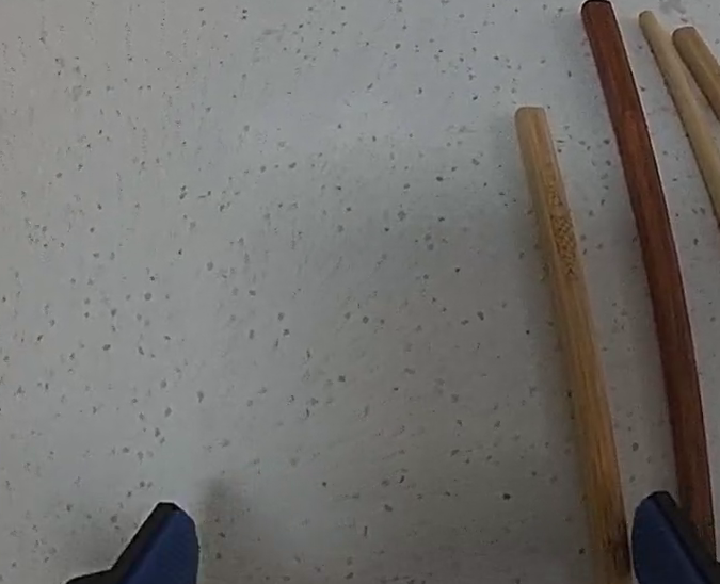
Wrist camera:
the dark red chopstick @ (653, 269) distance from lens: 5 inches
sensor-to-surface at (79, 242) distance: 6 inches
pale bamboo chopstick (x, y): (584, 375)
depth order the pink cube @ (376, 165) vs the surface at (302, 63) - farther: not found
